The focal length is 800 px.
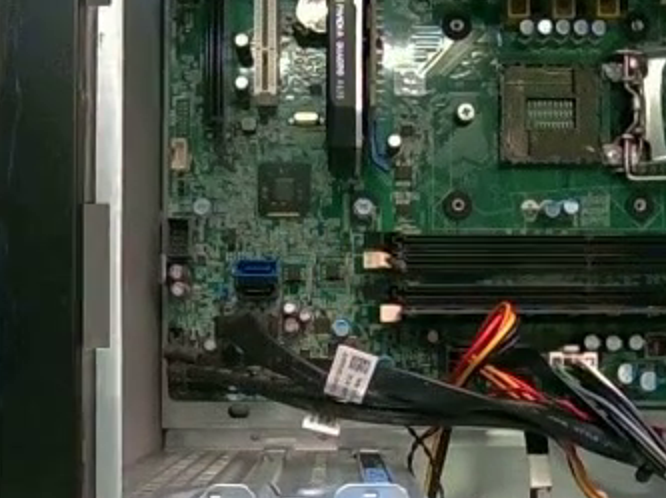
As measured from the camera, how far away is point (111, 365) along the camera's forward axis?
0.565ft

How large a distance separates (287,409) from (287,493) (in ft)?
0.457

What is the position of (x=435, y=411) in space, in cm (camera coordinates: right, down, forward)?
(3.3, 5.2, 25.2)

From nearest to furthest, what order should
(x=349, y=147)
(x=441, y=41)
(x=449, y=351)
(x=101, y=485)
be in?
1. (x=101, y=485)
2. (x=349, y=147)
3. (x=449, y=351)
4. (x=441, y=41)

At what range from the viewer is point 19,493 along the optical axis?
161 mm

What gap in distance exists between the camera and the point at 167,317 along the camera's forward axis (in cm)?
32.2

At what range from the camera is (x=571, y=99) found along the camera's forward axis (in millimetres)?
334

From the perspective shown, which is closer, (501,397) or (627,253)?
(501,397)

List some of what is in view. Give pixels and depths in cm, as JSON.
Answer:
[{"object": "silver cage", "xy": [259, 497], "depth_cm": 18.2}]

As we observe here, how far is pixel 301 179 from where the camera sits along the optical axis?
330 mm

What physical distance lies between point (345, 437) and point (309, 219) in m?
0.091

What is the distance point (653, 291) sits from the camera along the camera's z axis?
31.9cm

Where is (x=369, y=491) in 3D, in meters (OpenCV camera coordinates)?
(0.009, 0.061, 0.197)

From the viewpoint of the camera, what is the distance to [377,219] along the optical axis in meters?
0.329

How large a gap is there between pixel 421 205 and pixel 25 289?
7.61 inches

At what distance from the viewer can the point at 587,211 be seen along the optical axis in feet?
1.080

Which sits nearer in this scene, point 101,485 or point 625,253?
point 101,485

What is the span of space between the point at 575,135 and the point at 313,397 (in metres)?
0.160
